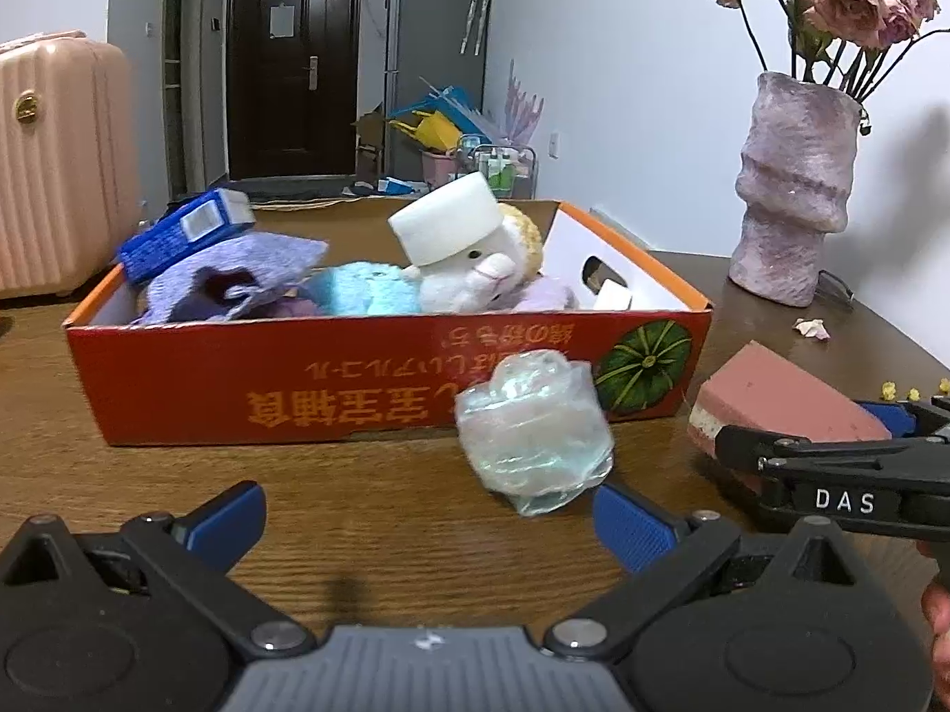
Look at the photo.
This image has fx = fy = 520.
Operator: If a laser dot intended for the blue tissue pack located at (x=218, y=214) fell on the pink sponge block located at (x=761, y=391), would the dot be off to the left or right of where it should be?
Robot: right
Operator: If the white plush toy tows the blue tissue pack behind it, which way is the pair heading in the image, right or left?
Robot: right
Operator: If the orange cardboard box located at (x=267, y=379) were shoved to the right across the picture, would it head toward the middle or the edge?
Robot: the middle
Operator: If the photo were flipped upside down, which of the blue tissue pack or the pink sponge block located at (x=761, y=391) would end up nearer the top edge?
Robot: the pink sponge block
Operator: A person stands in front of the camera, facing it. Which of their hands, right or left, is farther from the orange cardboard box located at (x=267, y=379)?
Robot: left
